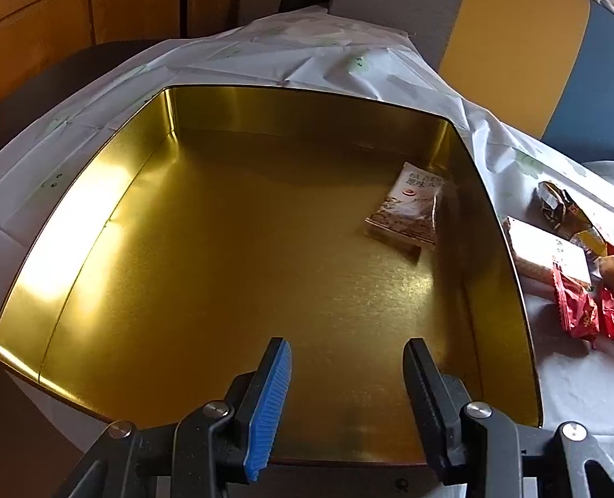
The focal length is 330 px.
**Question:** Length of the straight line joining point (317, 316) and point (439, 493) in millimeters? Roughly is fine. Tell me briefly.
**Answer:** Approximately 125 millimeters.

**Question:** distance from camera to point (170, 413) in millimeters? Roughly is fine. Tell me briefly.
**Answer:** It's 152 millimeters away.

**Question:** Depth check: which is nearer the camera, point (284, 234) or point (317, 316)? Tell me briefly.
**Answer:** Point (317, 316), by the look of it.

